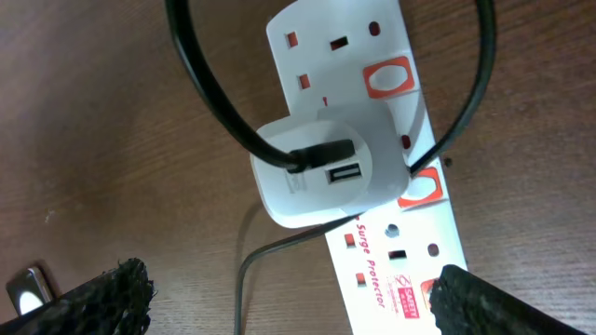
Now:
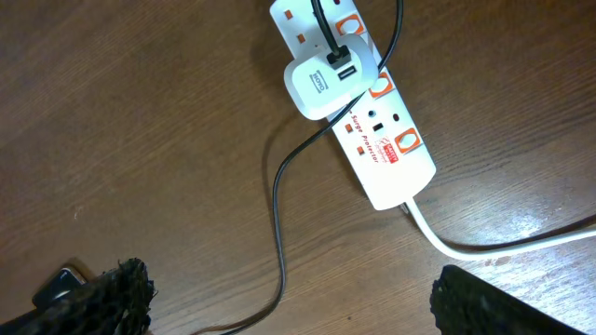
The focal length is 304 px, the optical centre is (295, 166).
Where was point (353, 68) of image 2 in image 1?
[357, 168]
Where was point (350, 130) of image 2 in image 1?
[351, 244]
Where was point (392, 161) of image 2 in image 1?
[408, 315]
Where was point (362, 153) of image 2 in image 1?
[363, 283]
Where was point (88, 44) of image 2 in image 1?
[74, 33]
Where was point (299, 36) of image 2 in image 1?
[302, 78]
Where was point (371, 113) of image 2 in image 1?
[392, 228]
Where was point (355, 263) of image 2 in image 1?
out of view
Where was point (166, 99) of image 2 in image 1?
[140, 118]
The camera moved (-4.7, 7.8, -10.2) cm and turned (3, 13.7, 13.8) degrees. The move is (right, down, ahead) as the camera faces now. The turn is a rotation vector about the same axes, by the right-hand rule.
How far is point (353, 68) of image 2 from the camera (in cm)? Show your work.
In image 1: (357, 168)
Lens distortion: small
Corrected for the turn = (357, 168) rotated by (-3, -13.7, -13.8) degrees = (285, 178)
Disparity in y = 178 − 68 = 110 px
Pixels from centre = 178 − 166 = 12 px
Depth = (focal length × move down − pixels from centre × move ahead) ÷ disparity = (304 × 7.8 − 12 × (-10.2)) ÷ 110 = (2371.2 − (-122.4)) ÷ 110 = 2493.6 ÷ 110 = 22.7 cm
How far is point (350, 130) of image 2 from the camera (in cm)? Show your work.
In image 1: (351, 244)
Lens distortion: small
Corrected for the turn = (351, 244) rotated by (-3, -13.7, -13.8) degrees = (297, 252)
Disparity in y = 252 − 130 = 122 px
Pixels from centre = 252 − 166 = 86 px
Depth = (focal length × move down − pixels from centre × move ahead) ÷ disparity = (304 × 7.8 − 86 × (-10.2)) ÷ 122 = (2371.2 − (-877.2)) ÷ 122 = 3248.4 ÷ 122 = 26.6 cm
